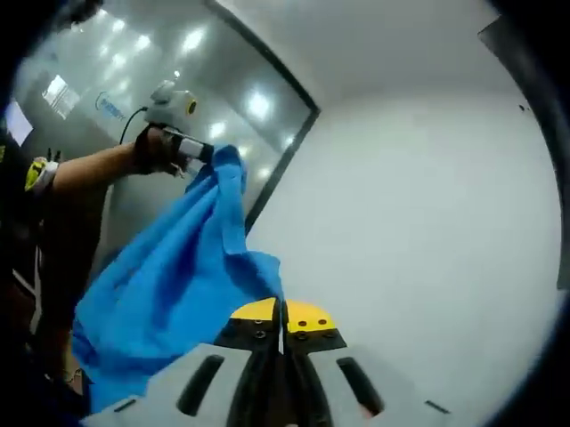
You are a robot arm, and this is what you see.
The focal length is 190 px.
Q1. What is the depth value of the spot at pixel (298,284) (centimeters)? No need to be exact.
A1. It's about 77cm away.

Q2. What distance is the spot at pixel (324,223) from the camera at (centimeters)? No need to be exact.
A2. About 86cm from the camera.

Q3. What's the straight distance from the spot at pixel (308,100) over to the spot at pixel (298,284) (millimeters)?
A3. Roughly 1404mm in a straight line.

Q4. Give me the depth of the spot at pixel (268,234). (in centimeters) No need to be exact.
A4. The camera is 106cm from the spot at pixel (268,234).

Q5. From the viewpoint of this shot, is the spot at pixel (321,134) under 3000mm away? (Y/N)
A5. Y

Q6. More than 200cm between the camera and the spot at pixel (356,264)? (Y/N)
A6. N

